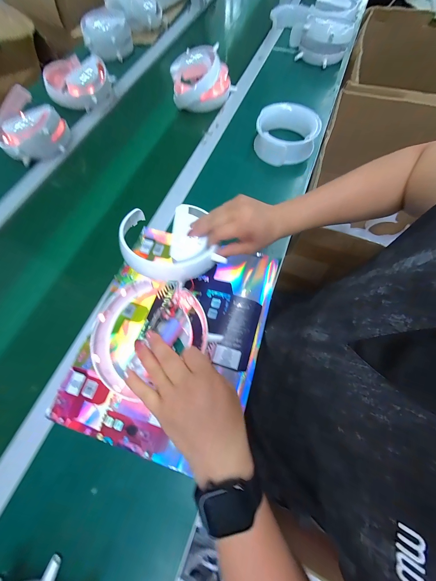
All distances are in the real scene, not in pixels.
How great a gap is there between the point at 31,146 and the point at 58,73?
0.30m

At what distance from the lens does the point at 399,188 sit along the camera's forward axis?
0.34m

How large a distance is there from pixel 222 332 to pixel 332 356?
19.1 centimetres

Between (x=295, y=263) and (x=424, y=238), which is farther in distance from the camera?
(x=295, y=263)

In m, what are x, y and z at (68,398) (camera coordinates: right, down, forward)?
(-0.232, 0.167, 0.350)

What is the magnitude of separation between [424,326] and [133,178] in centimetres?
84.0

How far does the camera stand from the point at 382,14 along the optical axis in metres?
0.73

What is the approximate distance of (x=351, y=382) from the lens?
0.20 metres

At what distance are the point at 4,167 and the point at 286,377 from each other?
75.1 centimetres

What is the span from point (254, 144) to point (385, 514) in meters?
0.65

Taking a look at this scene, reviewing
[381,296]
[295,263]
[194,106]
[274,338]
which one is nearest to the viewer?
[381,296]

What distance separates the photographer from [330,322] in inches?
9.60

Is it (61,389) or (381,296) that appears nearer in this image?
(381,296)

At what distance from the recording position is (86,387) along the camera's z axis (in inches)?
13.92

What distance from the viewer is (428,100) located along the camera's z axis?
1.863 ft

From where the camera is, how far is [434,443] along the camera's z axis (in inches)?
5.64

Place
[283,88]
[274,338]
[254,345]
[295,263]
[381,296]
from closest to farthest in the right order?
[381,296] < [274,338] < [254,345] < [295,263] < [283,88]

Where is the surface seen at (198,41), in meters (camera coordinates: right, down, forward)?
(-0.084, -1.057, 0.956)

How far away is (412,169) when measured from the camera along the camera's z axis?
32.4 centimetres

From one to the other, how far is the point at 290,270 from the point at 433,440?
1.489 feet

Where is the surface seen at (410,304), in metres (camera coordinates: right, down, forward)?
(0.163, 0.012, 0.190)

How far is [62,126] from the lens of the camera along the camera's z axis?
0.58 meters
